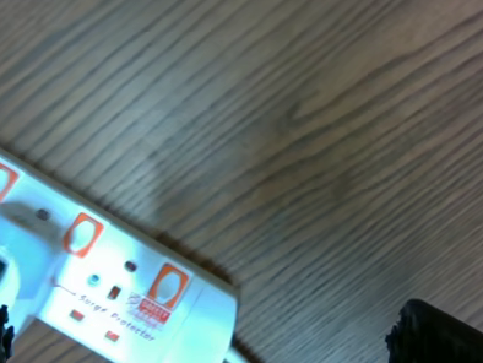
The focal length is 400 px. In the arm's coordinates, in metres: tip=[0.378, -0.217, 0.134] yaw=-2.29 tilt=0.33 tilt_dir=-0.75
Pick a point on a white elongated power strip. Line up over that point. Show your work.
White elongated power strip: at (119, 292)
Where the gripper would land: (205, 209)
Error right in the image ≈ -0.047 m
Error up in the image ≈ -0.041 m
Image right, in the arm's axes = (cos(yaw), sin(yaw)) = (cos(-2.29), sin(-2.29)) = (-0.659, -0.752)
Image up, in the arm's axes = (-sin(yaw), cos(yaw)) = (0.752, -0.659)
Move = error right × image right + error up × image up = -0.047 × (-0.659, -0.752) + (-0.041) × (0.752, -0.659) = (0.000, 0.062) m
Goal = tip + move = (0.378, -0.217) + (0.000, 0.062) = (0.378, -0.155) m
Distance to move = √(0.000² + 0.062²) = 0.062 m
Lined up already (within 0.02 m)? 0.062 ≥ 0.02, so no
